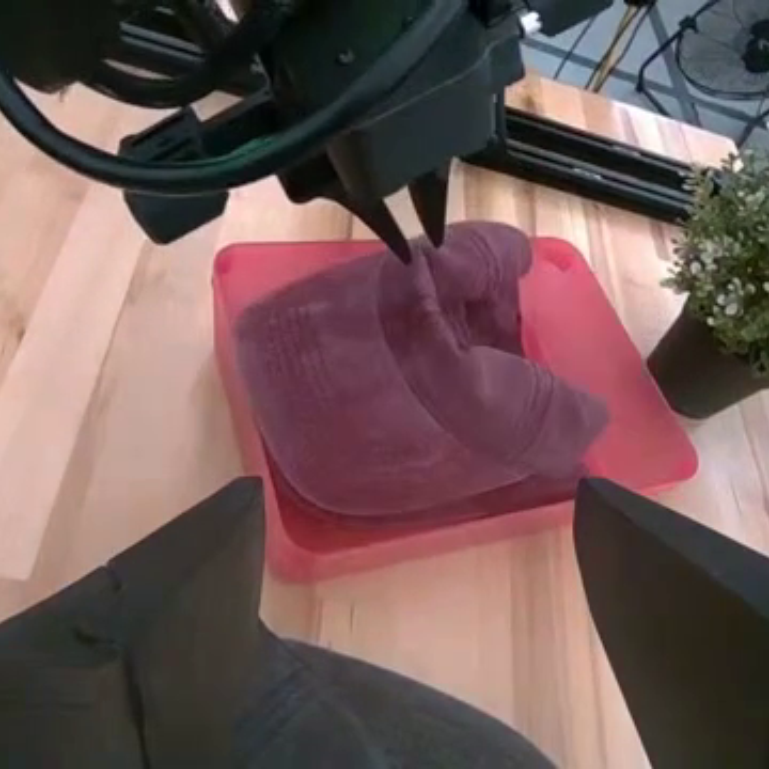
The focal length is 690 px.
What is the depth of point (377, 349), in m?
0.345
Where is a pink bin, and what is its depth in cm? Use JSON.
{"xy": [639, 456], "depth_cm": 39.9}
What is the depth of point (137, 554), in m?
0.076
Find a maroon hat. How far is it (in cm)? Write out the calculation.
Position in the image: (413, 415)
Opposite edges: (267, 444), (521, 355)
Span in the image = √((521 - 267)² + (444 - 355)²) = 269 px
True span ≈ 13.8 cm
Distance from the camera = focal length × true span / span in the image = 690 × 13.8 / 269 = 35.4 cm
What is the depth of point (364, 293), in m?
0.365
